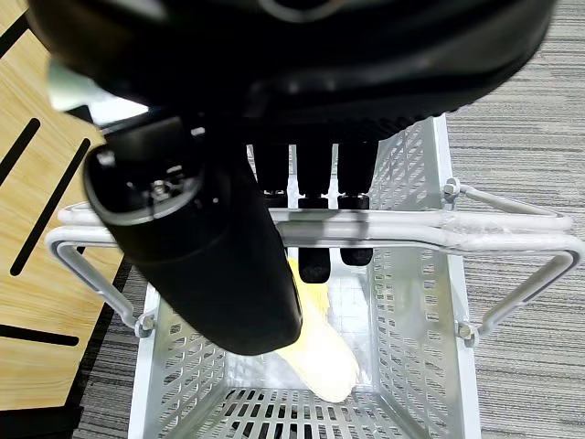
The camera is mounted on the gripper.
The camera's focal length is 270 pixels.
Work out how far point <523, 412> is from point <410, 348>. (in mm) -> 390
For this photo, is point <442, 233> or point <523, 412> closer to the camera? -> point <442, 233>
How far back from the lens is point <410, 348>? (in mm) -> 286
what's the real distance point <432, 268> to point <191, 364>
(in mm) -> 258
